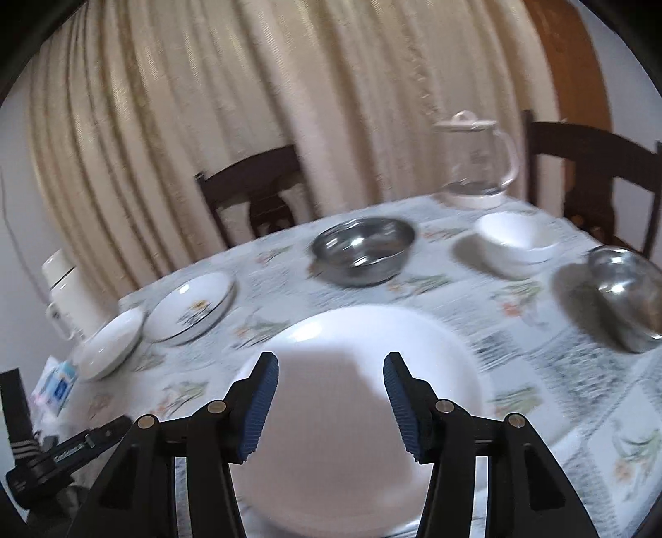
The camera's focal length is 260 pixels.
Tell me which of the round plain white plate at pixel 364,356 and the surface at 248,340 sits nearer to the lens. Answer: The round plain white plate at pixel 364,356, by the look of it.
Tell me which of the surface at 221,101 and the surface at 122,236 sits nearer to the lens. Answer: The surface at 221,101, by the look of it.
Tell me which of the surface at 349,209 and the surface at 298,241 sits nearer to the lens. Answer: The surface at 298,241, by the look of it.
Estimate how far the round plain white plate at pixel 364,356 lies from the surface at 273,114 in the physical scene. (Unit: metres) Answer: Approximately 0.782m.
